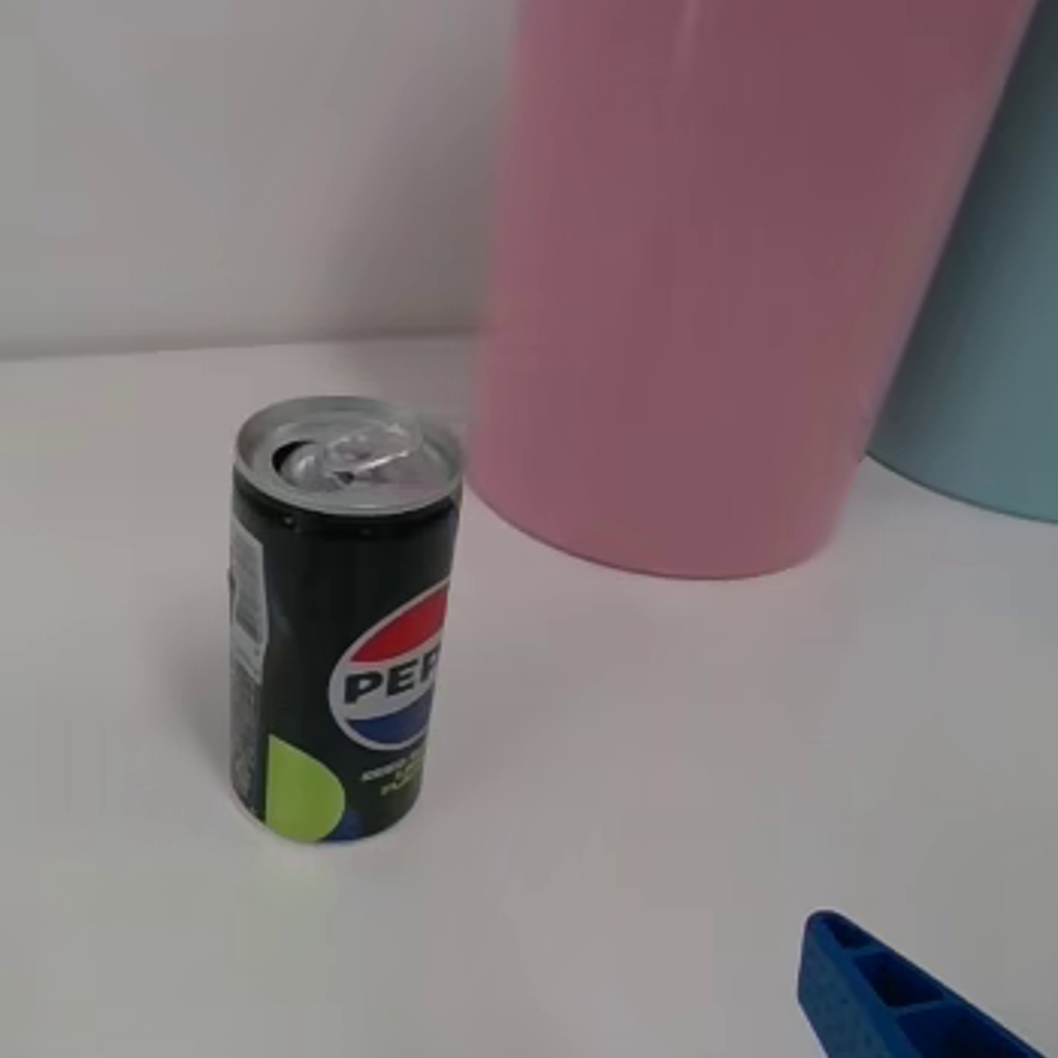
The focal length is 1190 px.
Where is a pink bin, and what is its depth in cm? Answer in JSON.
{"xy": [739, 122], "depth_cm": 33.0}
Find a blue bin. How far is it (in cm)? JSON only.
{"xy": [1002, 379], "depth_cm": 45.3}
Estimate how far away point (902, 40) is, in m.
0.314
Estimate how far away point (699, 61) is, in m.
0.325
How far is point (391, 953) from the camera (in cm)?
27.8
